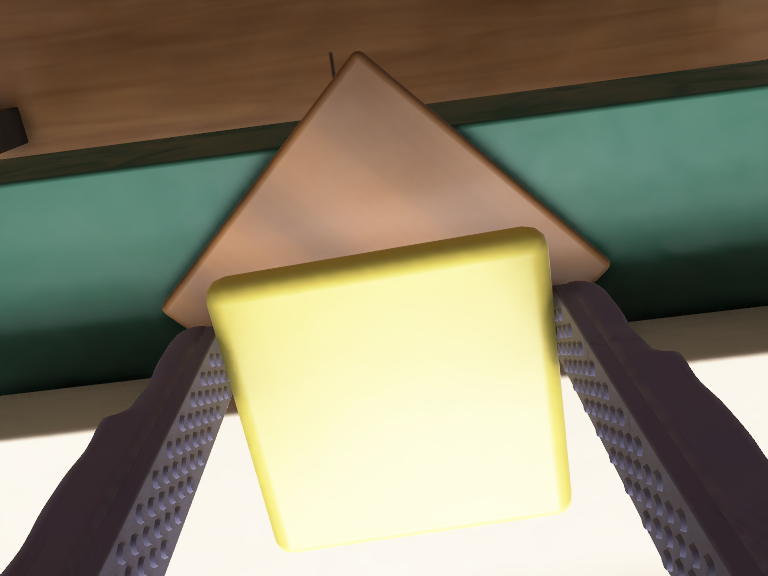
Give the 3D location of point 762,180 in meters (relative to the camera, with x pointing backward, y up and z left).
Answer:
(-0.257, 0.038, -0.135)

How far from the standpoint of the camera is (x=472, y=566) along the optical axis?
26.9 centimetres

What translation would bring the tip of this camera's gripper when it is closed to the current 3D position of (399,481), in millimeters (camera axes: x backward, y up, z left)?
(-4, -35, -2)

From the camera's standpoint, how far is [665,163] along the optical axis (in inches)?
10.02

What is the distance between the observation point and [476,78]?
0.977 metres

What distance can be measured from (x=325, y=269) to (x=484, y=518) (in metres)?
0.075

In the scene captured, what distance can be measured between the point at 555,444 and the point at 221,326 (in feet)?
0.269

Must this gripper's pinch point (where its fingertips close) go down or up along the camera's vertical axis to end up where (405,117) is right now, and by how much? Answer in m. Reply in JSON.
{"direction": "up", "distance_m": 0.069}

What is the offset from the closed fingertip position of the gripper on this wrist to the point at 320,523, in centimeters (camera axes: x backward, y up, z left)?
(-0.9, -4.6, 1.7)

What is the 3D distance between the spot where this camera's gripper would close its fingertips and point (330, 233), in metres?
0.096

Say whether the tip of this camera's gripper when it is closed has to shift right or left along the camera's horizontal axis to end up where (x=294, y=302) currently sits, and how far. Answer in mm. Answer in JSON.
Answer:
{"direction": "left", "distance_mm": 20}

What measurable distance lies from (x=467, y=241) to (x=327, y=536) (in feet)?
0.270

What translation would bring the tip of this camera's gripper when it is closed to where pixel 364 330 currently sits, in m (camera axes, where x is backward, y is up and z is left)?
(0.011, 0.002, 0.005)

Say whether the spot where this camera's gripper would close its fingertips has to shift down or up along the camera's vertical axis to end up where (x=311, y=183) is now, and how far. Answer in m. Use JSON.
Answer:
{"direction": "up", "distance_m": 0.048}

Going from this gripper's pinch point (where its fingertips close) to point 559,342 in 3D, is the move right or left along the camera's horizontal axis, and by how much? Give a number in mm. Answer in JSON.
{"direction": "right", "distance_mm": 38}

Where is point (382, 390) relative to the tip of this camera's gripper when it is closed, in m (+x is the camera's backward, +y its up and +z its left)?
(0.005, -0.012, 0.002)

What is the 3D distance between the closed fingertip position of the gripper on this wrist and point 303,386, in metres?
0.023

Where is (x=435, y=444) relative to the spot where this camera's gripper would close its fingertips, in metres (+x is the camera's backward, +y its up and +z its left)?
(-0.001, -0.025, -0.011)

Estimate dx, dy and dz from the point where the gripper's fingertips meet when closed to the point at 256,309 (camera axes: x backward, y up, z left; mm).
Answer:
(13, 7, 29)

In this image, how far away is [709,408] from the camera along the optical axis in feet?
0.357
